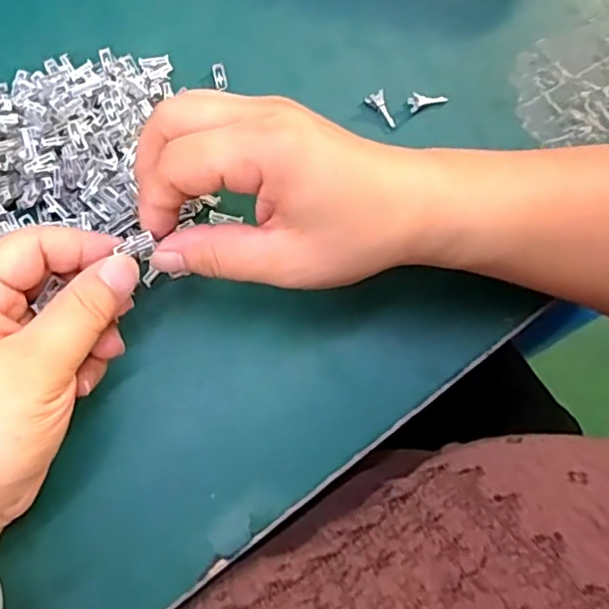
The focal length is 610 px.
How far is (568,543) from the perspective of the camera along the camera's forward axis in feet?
0.75

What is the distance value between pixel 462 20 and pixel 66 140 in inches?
9.16

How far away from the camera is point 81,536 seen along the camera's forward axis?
263 mm

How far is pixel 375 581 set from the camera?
0.24 m

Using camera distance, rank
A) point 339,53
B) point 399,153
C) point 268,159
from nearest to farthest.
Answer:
point 268,159, point 399,153, point 339,53

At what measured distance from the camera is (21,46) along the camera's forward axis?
303 mm

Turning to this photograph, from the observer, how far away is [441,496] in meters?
0.26

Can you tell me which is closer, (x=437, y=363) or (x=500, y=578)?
(x=500, y=578)

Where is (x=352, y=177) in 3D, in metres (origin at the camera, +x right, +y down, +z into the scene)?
(0.016, -0.046, 0.219)

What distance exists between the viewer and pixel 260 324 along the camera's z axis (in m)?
0.29

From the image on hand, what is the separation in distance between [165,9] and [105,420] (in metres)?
0.22

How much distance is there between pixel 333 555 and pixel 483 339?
0.377ft

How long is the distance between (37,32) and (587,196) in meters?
0.28

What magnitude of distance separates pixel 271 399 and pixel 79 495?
9.0 cm

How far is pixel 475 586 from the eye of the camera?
0.23 meters

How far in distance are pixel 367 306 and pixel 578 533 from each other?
113 millimetres

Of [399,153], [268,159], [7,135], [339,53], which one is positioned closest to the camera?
[268,159]

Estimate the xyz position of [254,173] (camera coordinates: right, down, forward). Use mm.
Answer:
(-18, -47, 211)

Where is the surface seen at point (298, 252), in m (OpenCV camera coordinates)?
(-0.004, -0.020, 0.224)

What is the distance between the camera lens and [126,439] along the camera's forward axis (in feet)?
0.90

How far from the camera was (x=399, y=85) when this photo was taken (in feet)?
1.08

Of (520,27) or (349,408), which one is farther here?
(520,27)

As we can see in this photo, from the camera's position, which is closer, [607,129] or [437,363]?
[437,363]
